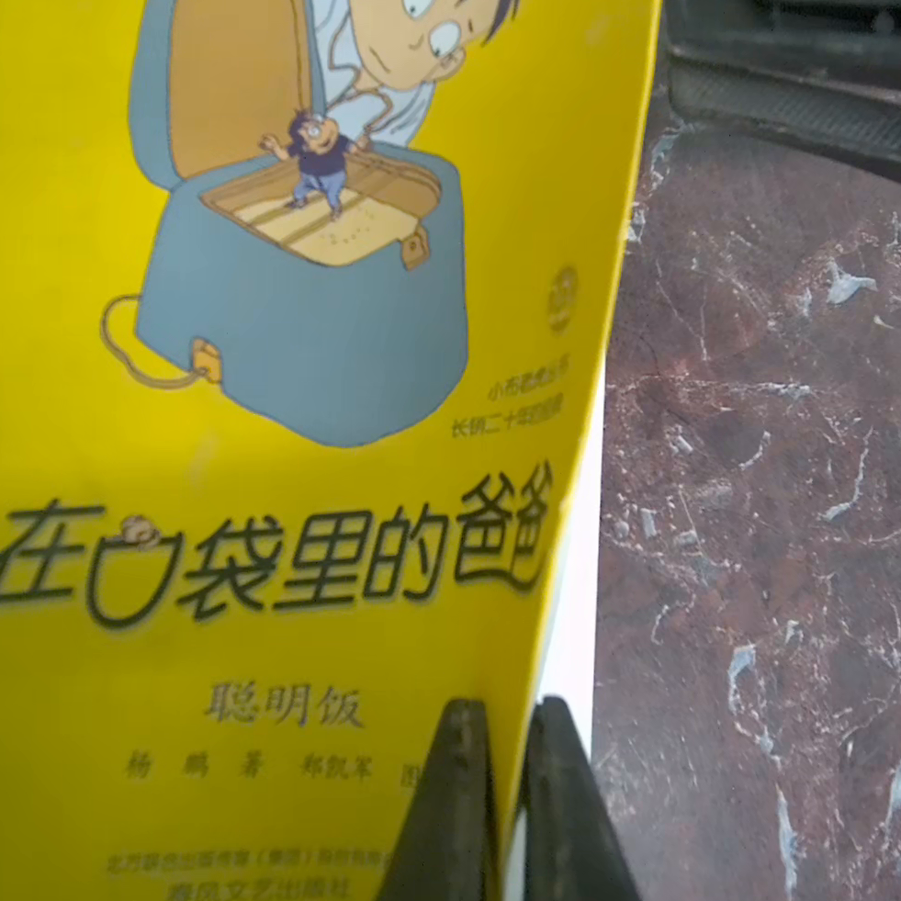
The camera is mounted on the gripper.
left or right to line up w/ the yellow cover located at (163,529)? It's left for the yellow cover located at (163,529).
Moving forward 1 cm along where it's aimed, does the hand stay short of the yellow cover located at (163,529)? Yes.
